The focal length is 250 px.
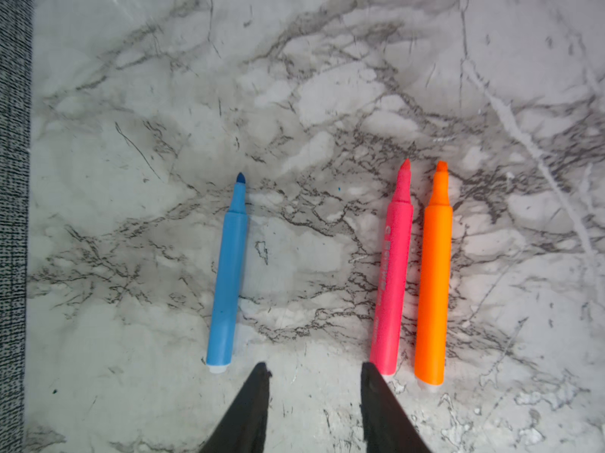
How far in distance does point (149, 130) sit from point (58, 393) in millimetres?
209

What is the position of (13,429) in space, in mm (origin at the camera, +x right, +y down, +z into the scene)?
(-236, 156, 214)

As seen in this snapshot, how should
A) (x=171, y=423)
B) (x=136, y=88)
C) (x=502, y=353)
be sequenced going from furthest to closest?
(x=136, y=88) → (x=171, y=423) → (x=502, y=353)

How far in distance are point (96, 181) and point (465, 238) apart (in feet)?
0.901

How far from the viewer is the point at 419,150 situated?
0.160 meters

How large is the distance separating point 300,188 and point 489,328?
14.1 cm

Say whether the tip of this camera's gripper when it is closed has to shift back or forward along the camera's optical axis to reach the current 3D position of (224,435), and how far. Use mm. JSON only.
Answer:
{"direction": "back", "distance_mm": 33}

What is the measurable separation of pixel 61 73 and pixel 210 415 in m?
0.288

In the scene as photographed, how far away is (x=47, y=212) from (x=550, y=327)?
37.0 centimetres

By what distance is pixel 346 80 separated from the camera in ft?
0.566

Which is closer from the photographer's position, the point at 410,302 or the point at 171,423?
the point at 410,302

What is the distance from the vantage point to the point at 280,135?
0.591 ft

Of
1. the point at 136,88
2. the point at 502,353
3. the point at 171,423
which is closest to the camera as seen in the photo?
the point at 502,353

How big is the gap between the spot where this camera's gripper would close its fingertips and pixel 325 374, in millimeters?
80

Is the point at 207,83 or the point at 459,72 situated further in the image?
the point at 207,83

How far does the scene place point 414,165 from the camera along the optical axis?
160mm

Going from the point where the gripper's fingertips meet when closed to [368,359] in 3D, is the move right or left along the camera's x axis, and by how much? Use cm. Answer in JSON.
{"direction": "right", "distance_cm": 3.9}

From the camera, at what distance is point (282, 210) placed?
17.6cm

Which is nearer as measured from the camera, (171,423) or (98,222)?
(171,423)

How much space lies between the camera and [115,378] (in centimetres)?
19.7

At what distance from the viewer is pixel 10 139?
0.223 metres

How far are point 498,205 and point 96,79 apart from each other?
0.312 meters

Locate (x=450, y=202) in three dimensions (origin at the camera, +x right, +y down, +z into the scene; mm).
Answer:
(92, -14, 154)

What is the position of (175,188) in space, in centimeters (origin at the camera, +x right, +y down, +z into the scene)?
(-9.5, -2.6, 19.6)

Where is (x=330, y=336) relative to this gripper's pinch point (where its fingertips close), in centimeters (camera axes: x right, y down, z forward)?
(1.5, 1.6, 7.0)

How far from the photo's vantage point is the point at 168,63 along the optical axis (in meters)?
0.204

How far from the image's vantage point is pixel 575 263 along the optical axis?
13.8 cm
